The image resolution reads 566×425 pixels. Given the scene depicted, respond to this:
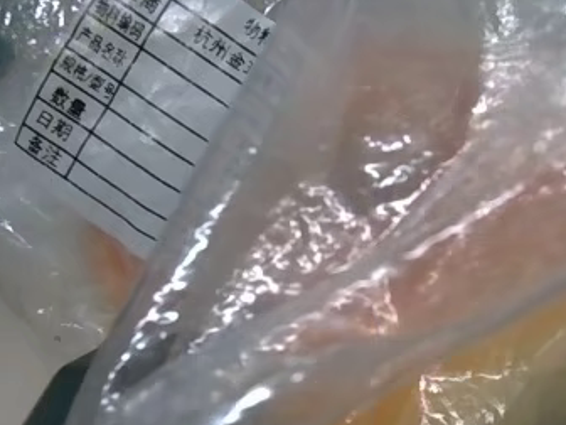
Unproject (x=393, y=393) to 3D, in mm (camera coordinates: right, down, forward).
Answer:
(13, 22, 77)

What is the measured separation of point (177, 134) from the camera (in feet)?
0.319

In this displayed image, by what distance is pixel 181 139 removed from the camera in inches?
3.81

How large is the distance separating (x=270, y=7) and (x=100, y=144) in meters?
0.032

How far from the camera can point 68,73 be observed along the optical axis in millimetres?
107

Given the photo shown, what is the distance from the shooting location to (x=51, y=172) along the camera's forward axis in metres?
0.104

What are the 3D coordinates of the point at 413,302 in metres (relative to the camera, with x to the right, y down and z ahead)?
(0.016, 0.011, 0.081)

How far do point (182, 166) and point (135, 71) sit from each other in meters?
0.018

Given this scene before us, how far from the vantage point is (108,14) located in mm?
106

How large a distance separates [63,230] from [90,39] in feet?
0.095

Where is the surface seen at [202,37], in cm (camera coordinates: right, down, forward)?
(-1.1, -2.5, 10.1)

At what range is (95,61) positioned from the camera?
106mm

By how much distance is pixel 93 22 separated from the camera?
0.107 metres

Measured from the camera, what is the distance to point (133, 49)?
0.104 m

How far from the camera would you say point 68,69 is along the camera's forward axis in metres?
0.107
